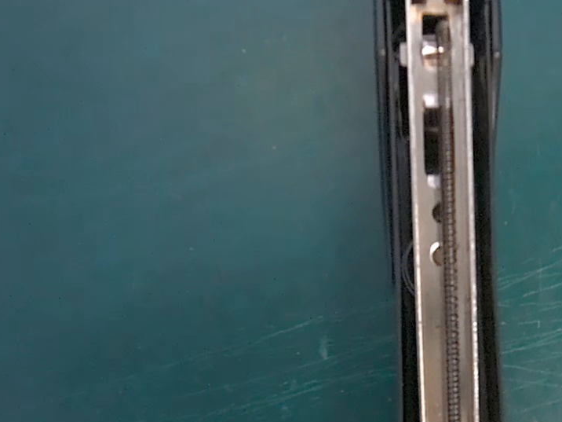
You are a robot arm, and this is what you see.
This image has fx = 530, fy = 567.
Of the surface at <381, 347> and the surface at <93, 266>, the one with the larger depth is the surface at <93, 266>.
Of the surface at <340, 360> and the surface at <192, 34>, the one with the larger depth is the surface at <192, 34>.
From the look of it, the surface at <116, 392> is 147 millimeters from the camera.
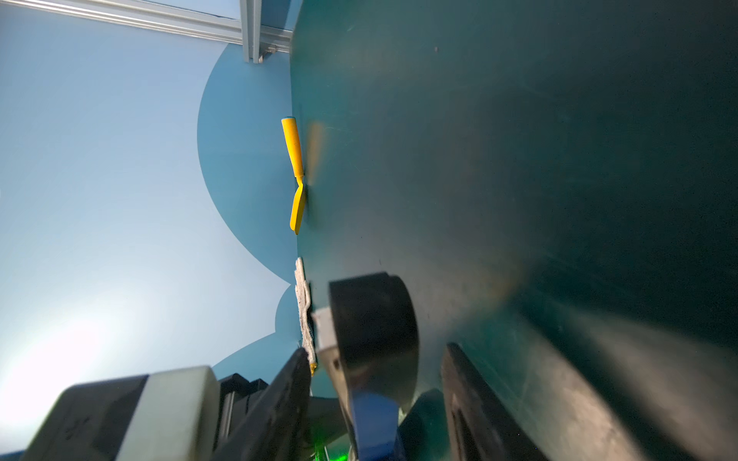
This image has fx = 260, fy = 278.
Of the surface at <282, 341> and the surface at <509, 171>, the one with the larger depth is the surface at <282, 341>.
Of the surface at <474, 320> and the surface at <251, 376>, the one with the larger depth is the surface at <251, 376>.
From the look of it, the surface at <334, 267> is 333 millimeters from the camera.
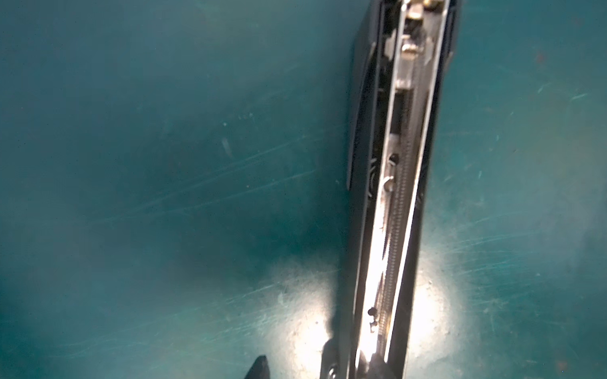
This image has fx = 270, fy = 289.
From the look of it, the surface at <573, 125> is 111 millimeters from the camera.
